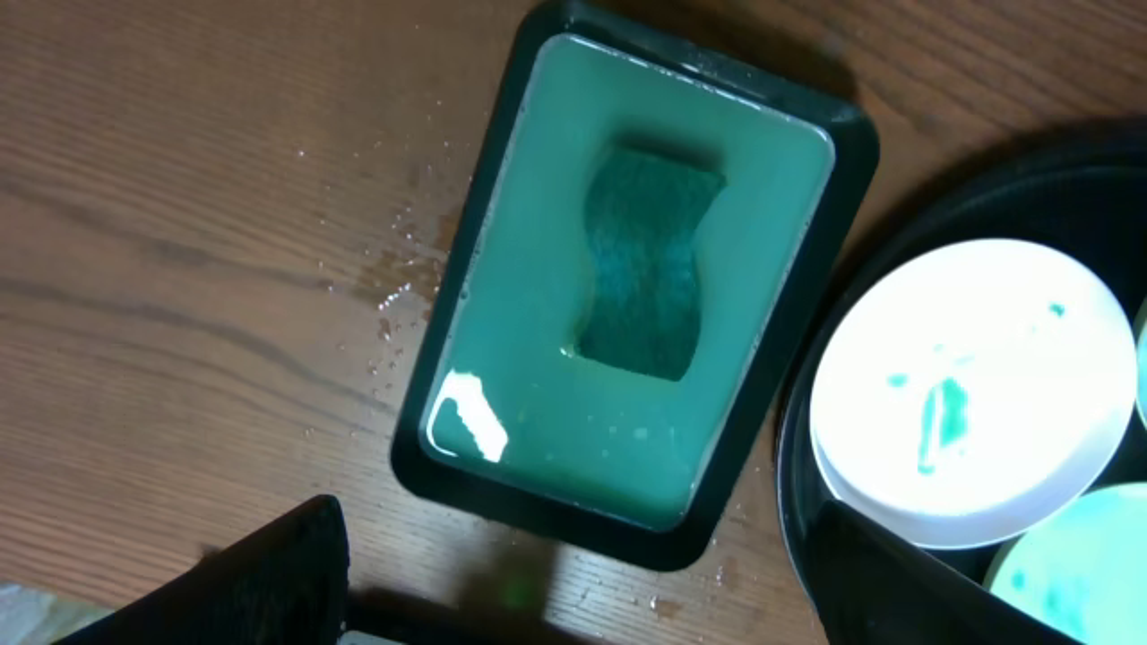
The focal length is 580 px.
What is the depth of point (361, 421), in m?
0.36
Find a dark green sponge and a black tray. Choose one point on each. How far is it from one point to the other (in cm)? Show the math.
Dark green sponge: pixel (651, 196), depth ~ 30.3 cm
Black tray: pixel (1061, 199), depth ~ 32.1 cm
Gap across the image ~ 23.2 cm
Depth gap = 32.1 - 30.3 = 1.8 cm
Straight-line distance = sqrt(gap across the image**2 + depth gap**2) = sqrt(23.2**2 + 1.8**2) = 23.3 cm
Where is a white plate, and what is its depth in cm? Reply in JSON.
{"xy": [974, 404], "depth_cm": 34.6}
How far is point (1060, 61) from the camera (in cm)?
31.1
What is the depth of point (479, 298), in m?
0.34
